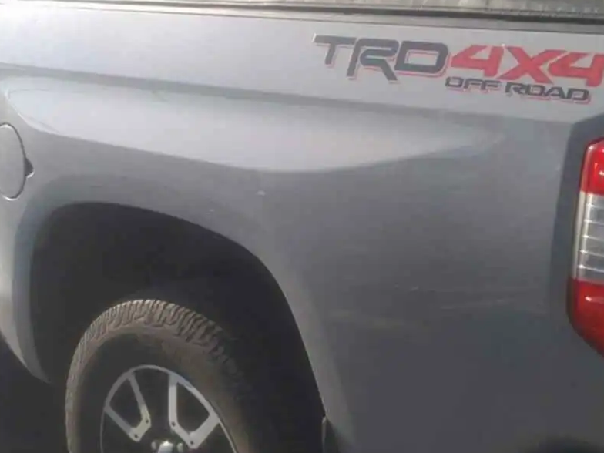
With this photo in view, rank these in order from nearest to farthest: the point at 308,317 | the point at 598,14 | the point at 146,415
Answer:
the point at 598,14 < the point at 308,317 < the point at 146,415

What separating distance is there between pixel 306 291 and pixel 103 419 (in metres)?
0.92

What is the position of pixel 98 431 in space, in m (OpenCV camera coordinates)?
(-0.53, 0.53, 3.09)

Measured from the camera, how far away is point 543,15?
6.79ft

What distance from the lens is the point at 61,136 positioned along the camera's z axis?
2888 mm

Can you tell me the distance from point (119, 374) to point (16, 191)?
21.6 inches

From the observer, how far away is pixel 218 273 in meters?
2.86

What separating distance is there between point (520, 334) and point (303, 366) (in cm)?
71

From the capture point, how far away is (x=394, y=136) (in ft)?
7.24

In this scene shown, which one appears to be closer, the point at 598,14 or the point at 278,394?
the point at 598,14

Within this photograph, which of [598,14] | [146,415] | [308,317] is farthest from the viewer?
[146,415]

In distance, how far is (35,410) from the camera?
4151 millimetres

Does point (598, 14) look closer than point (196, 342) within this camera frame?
Yes

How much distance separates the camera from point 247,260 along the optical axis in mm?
2748

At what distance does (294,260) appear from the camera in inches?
94.5

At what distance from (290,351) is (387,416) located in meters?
0.43

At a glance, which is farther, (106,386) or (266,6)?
(106,386)

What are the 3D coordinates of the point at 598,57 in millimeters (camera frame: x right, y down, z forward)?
(491, -280, 1984)

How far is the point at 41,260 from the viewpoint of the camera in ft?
10.3

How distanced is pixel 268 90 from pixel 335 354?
0.55 m

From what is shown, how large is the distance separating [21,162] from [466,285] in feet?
4.51

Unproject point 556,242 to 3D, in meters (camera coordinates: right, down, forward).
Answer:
(0.43, 0.03, 2.01)

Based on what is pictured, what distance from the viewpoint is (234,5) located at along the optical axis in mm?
2546
